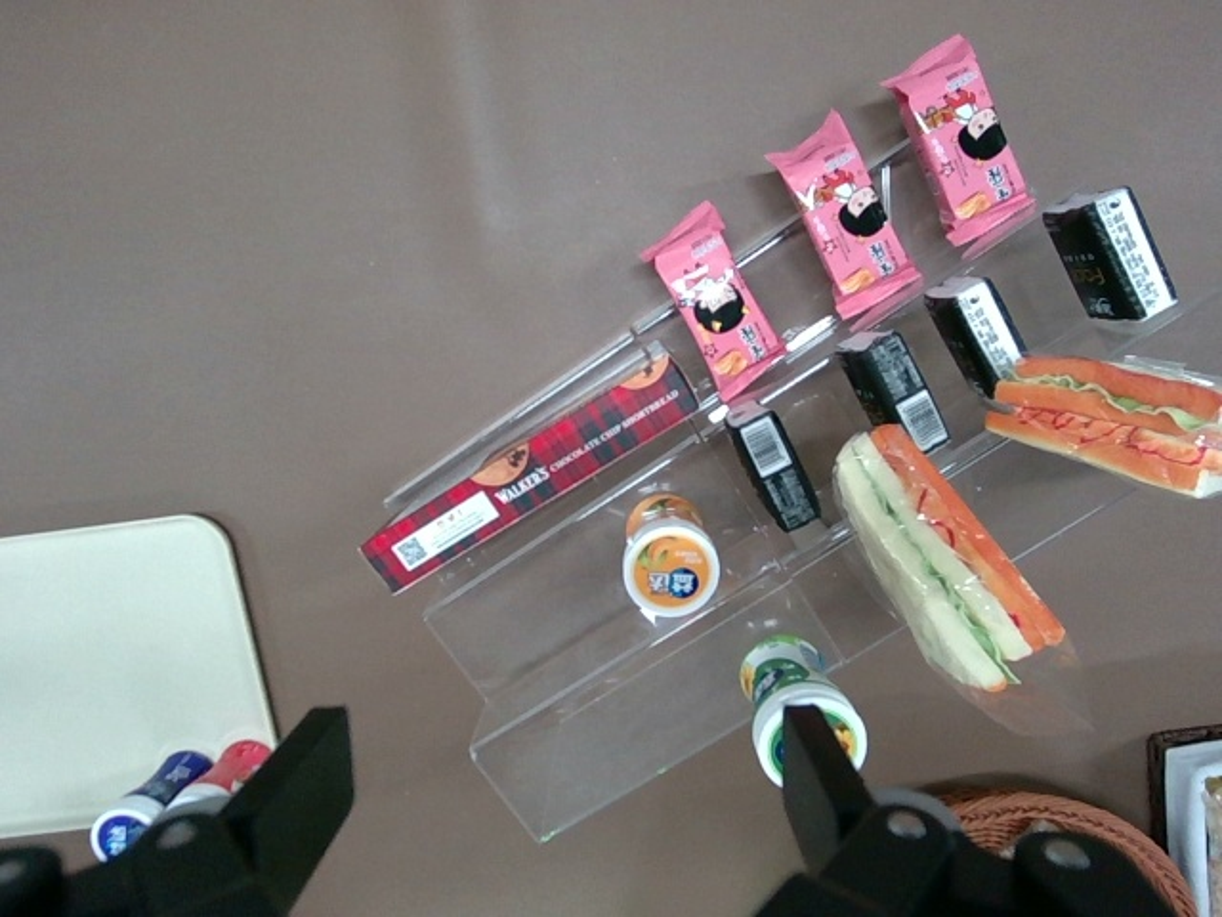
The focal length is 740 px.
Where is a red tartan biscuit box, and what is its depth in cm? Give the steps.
Pixel: (621, 419)
Endpoints: (374, 568), (684, 380)
Span in pixels = √((684 − 374)² + (568 − 380)²) = 363 px
Actual span ≈ 23.7 cm
Distance from the camera = focal length × actual span ÷ span in pixels = 740 × 23.7 ÷ 363 = 48.3 cm
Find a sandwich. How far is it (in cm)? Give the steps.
Pixel: (978, 619)
Endpoints: (842, 451), (1010, 661)
Span in pixels = √((1010 − 842)² + (661 − 451)²) = 269 px
Actual span ≈ 13.4 cm
Distance from the camera = focal length × actual span ÷ span in pixels = 740 × 13.4 ÷ 269 = 36.9 cm
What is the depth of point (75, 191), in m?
0.554
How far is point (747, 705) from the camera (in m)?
0.468
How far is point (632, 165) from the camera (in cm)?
53.9
